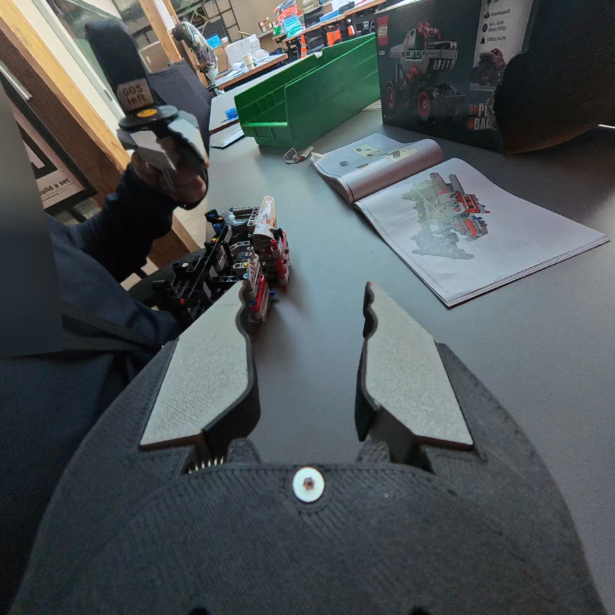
Which of these is closer to the viewer: the spot at (339,137) or the spot at (233,81)? Answer: The spot at (339,137).
Looking from the camera, how much further away is the green bin at (309,93) than the open instruction booklet at (449,216)? Answer: 21.4 cm.
How far does the camera sit from the spot at (347,332)? Answer: 20.6 cm.
the camera and the spot at (84,76) more than 800 cm apart? Answer yes or no. Answer: No.
What is the depth value of the spot at (72,374)? Answer: 19.0 cm.
